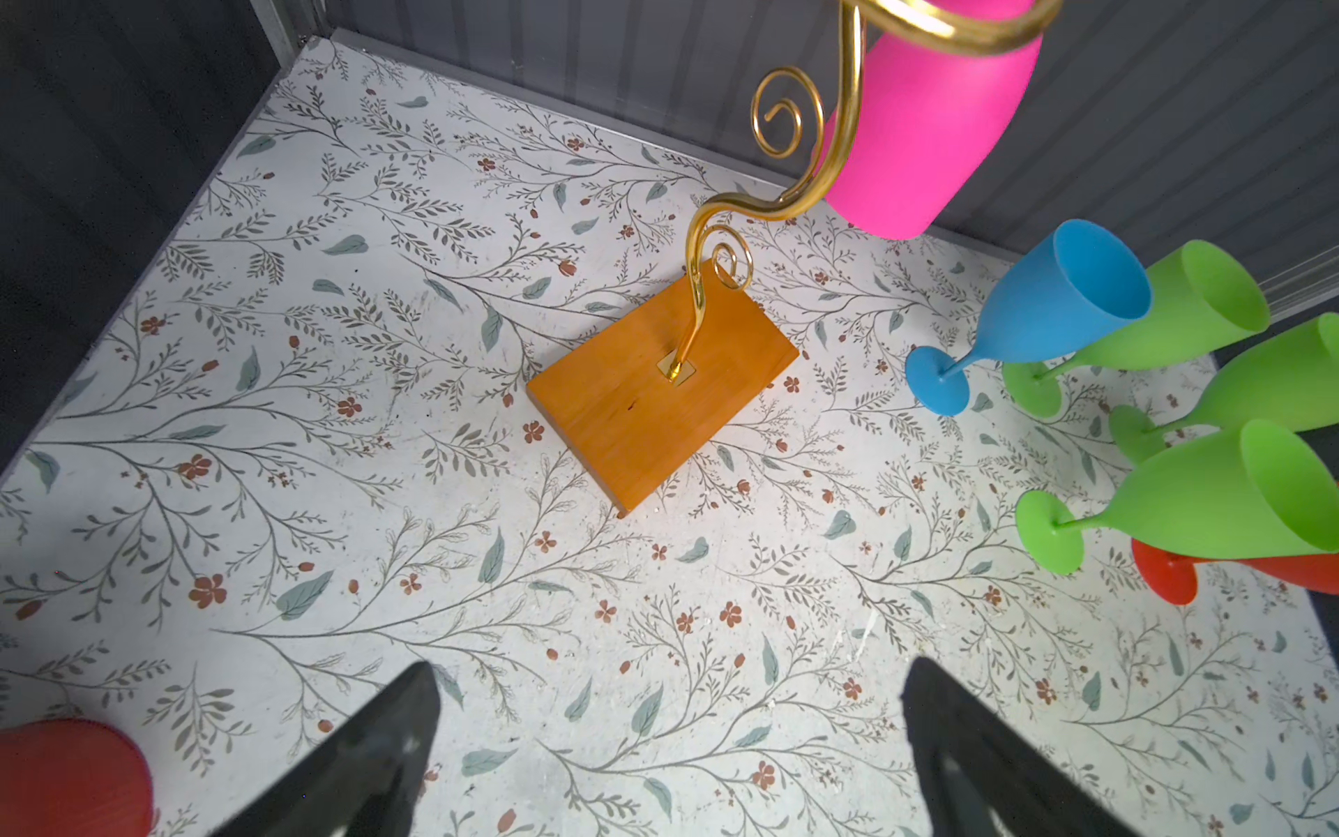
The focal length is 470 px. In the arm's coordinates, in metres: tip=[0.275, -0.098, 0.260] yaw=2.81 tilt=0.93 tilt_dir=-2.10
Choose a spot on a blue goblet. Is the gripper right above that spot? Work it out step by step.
Blue goblet: at (1076, 298)
Going straight down, the gripper lands at: (577, 664)
Gap right in the image ≈ 0.312 m
Gap up in the image ≈ 0.212 m
Image right, in the arm's axes = (cos(yaw), sin(yaw)) = (cos(2.81), sin(2.81)) = (-0.946, 0.326)
Image up, in the arm's axes = (-sin(yaw), cos(yaw)) = (-0.326, -0.946)
Move = gap right × image right + gap up × image up = 0.312 × (-0.946, 0.326) + 0.212 × (-0.326, -0.946) = (-0.364, -0.099) m
Goal = tip + move = (0.275, -0.098) + (-0.364, -0.099) = (-0.089, -0.197) m
Length of the move = √((-0.364)² + (-0.099)²) = 0.377 m
Lined up (within 0.02 m)? 0.377 ≥ 0.02, so no
